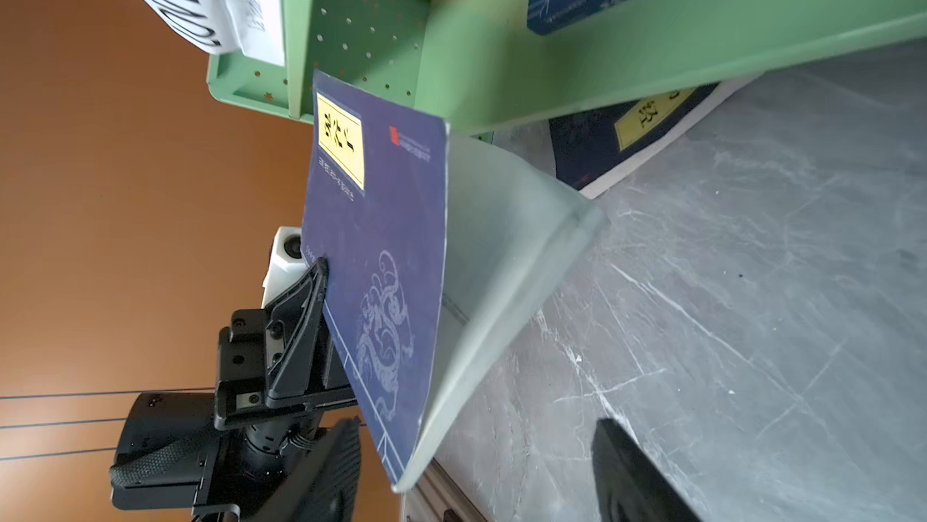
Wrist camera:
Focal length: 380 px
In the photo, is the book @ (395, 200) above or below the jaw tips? The book @ (395, 200) appears above the jaw tips in the photo.
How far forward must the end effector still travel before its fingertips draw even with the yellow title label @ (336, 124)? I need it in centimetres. Looks like 13 centimetres.
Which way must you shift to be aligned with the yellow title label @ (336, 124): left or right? Left, as far as I can tell.
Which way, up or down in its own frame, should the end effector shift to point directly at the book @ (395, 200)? Move up.
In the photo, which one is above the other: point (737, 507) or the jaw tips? The jaw tips appear above point (737, 507) in the photo.
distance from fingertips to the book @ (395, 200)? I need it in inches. Something like 3 inches.
